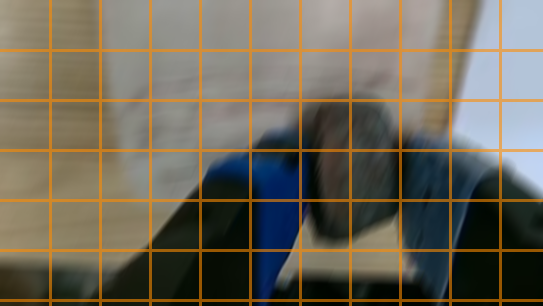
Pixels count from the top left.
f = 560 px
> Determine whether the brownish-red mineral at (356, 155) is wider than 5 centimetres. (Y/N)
N
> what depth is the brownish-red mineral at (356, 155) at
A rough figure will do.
14 centimetres
